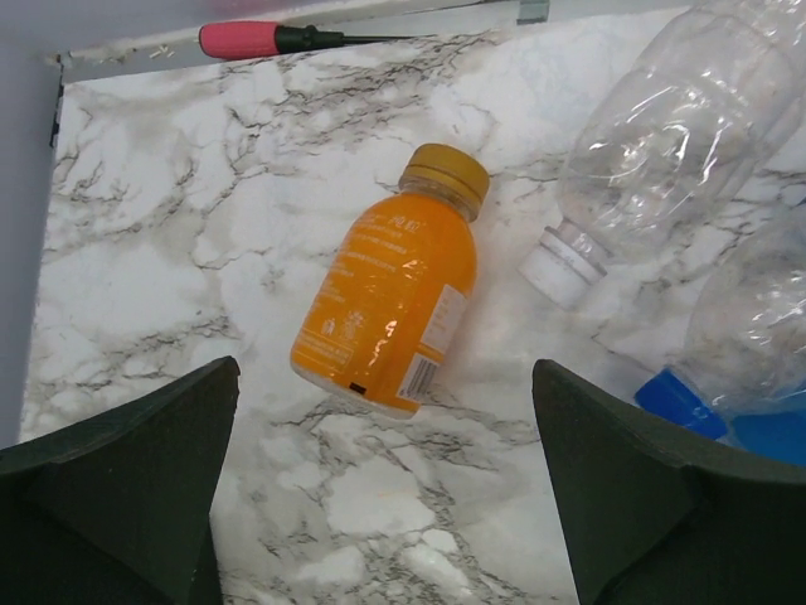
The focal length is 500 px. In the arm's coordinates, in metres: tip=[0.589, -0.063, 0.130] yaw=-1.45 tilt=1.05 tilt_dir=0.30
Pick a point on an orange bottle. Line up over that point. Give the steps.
Orange bottle: pixel (382, 322)
Where the gripper would land: (435, 374)
Error right in the picture: about -0.017 m
Error up in the picture: about 0.020 m
Picture right, in the arm's axes = (cos(yaw), sin(yaw)) = (cos(-1.45), sin(-1.45)) = (0.121, -0.993)
Picture up, in the arm's axes = (-sin(yaw), cos(yaw)) = (0.993, 0.121)
Move = error right * picture right + error up * picture up = -0.017 * (0.121, -0.993) + 0.020 * (0.993, 0.121) = (0.018, 0.019) m
New position = tip + move = (0.589, -0.063) + (0.018, 0.019) = (0.607, -0.044) m
Distance to move = sqrt(0.018^2 + 0.019^2) = 0.026 m
Already lined up (within 0.02 m)? 0.026 >= 0.02, so no
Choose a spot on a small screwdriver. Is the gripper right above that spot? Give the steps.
Small screwdriver: pixel (231, 40)
Where the gripper would land: (435, 374)
Error right in the picture: about -0.137 m
Error up in the picture: about 0.208 m
Picture right, in the arm's axes = (cos(yaw), sin(yaw)) = (cos(-1.45), sin(-1.45)) = (0.121, -0.993)
Picture up, in the arm's axes = (-sin(yaw), cos(yaw)) = (0.993, 0.121)
Move = error right * picture right + error up * picture up = -0.137 * (0.121, -0.993) + 0.208 * (0.993, 0.121) = (0.190, 0.161) m
New position = tip + move = (0.589, -0.063) + (0.190, 0.161) = (0.779, 0.098) m
Distance to move = sqrt(0.190^2 + 0.161^2) = 0.249 m
Lined up (within 0.02 m)? 0.249 >= 0.02, so no
